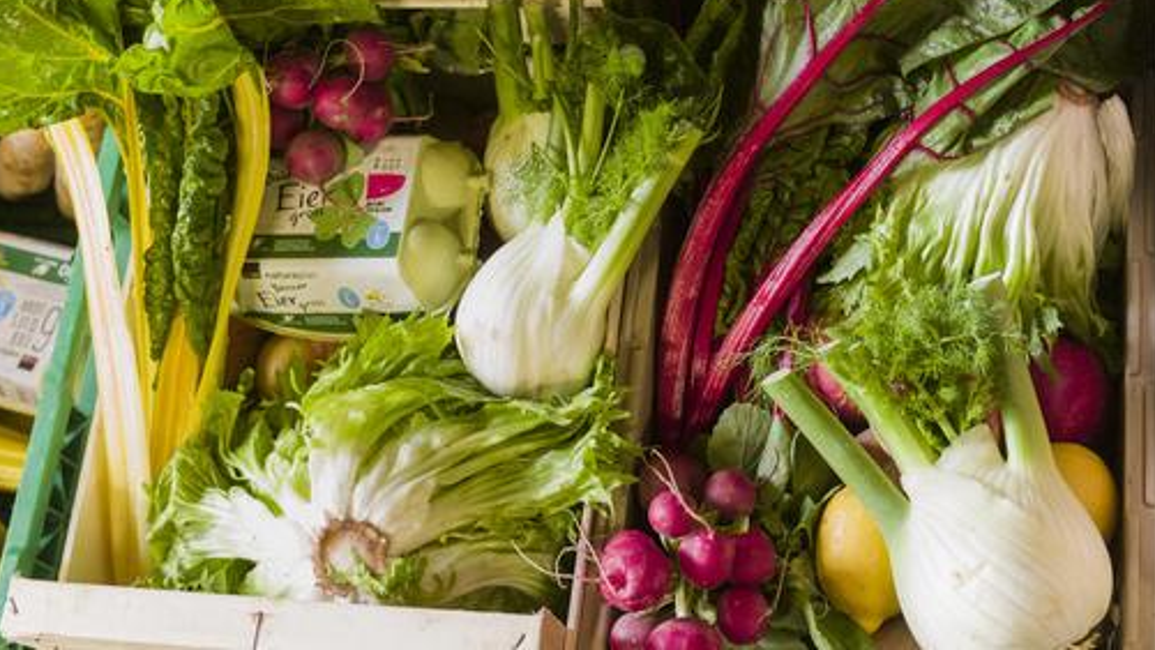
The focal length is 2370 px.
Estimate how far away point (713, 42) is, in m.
1.34
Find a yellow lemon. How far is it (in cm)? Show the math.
Pixel: (856, 563)
Edge pixels: (835, 494), (874, 630)
Size in pixels = √((874 − 835)² + (630 − 494)²) = 141 px
Actual size ≈ 7.2 cm
Depth = focal length × actual size ÷ size in pixels = 2370 × 7.2 ÷ 141 = 121.0 cm
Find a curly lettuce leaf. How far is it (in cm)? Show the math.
Pixel: (393, 482)
Edge pixels: (162, 510), (632, 450)
Size in pixels = √((632 − 162)² + (510 − 450)²) = 474 px
Actual size ≈ 25.3 cm
Depth = focal length × actual size ÷ size in pixels = 2370 × 25.3 ÷ 474 = 126.5 cm
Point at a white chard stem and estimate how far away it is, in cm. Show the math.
Pixel: (109, 356)
Edge pixels: (77, 121), (141, 577)
Size in pixels = √((141 − 77)² + (577 − 121)²) = 460 px
Actual size ≈ 26.6 cm
Depth = focal length × actual size ÷ size in pixels = 2370 × 26.6 ÷ 460 = 137.0 cm
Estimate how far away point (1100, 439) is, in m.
1.25
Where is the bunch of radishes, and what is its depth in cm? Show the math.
Pixel: (330, 102)
Edge pixels: (287, 167), (379, 31)
Size in pixels = √((379 − 287)² + (167 − 31)²) = 164 px
Actual size ≈ 9.7 cm
Depth = focal length × actual size ÷ size in pixels = 2370 × 9.7 ÷ 164 = 140.2 cm
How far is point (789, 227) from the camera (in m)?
1.31
